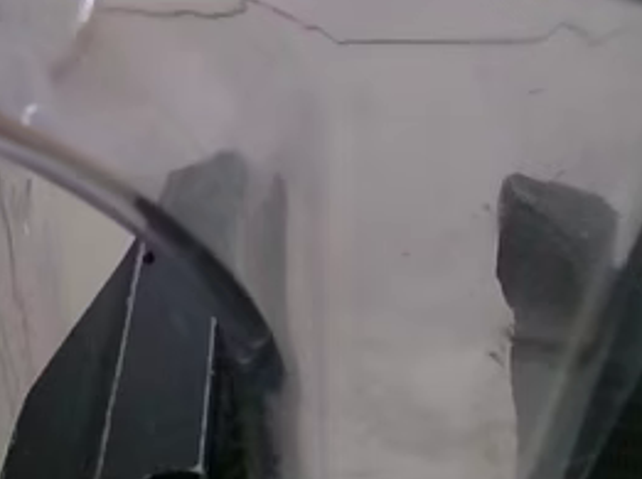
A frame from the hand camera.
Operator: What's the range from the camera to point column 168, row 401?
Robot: roughly 0.064 m
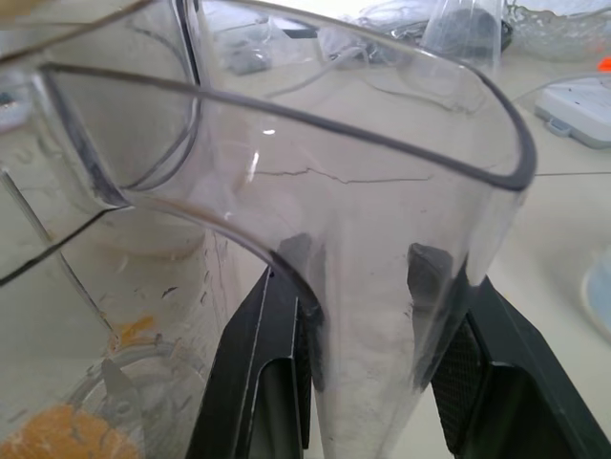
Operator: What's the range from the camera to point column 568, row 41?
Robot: roughly 0.511 m
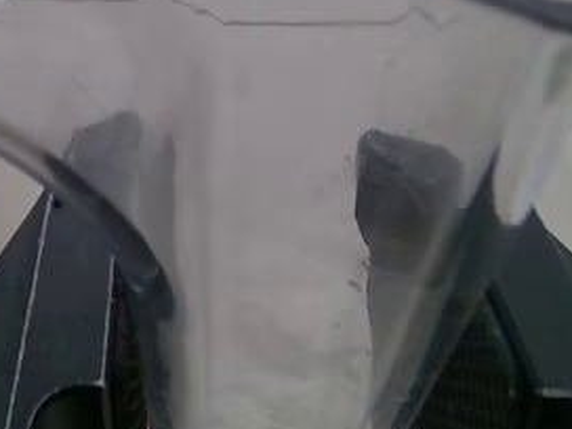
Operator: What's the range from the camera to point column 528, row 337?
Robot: roughly 0.069 m
